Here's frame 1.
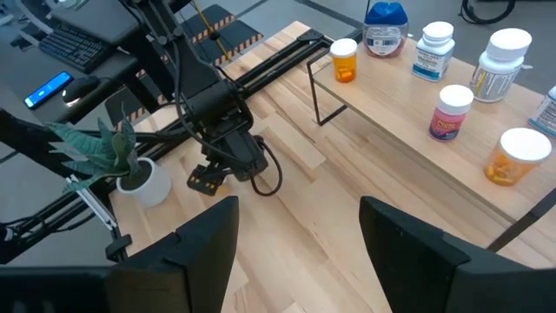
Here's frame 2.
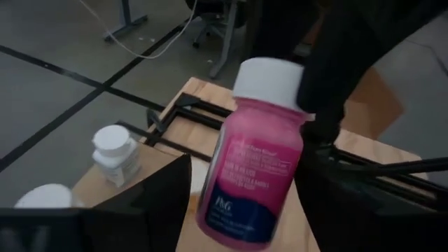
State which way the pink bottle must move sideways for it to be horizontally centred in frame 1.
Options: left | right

left

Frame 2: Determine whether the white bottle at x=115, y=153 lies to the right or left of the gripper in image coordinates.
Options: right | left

left

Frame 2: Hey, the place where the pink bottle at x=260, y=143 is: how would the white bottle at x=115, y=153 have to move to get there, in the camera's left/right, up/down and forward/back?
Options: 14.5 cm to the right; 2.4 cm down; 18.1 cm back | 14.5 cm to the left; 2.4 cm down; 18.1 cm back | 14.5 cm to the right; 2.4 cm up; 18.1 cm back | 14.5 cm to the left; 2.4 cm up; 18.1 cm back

14.5 cm to the right; 2.4 cm up; 18.1 cm back

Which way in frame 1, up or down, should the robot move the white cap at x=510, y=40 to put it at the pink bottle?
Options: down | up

down

